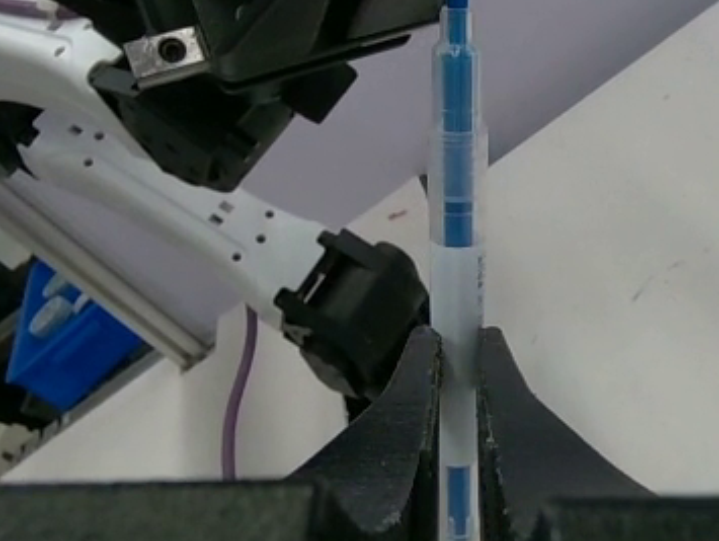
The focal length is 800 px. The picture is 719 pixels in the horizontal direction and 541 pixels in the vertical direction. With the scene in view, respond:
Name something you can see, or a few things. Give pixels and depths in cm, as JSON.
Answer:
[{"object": "blue pen", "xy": [454, 173], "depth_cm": 12.7}]

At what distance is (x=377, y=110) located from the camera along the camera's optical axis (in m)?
0.767

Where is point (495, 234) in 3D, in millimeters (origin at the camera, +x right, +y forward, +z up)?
(117, 679, 31)

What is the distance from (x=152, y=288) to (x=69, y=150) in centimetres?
32.9

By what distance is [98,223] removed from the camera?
0.779 m

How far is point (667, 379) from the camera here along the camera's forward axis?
0.465 metres

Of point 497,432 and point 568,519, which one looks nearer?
point 568,519

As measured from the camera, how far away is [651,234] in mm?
553

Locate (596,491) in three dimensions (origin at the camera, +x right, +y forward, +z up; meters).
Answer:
(0.022, 0.074, -0.021)

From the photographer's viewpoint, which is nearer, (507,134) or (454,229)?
(454,229)

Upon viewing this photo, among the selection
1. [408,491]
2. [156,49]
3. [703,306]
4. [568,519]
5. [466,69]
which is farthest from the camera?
[703,306]

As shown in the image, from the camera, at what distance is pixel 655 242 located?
0.546 m

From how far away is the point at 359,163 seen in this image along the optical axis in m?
0.798

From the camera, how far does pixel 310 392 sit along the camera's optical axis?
0.693m

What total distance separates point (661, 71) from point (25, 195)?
575 millimetres

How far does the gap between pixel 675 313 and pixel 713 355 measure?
47 mm

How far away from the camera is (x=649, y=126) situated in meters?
0.635

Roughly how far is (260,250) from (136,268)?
0.340m
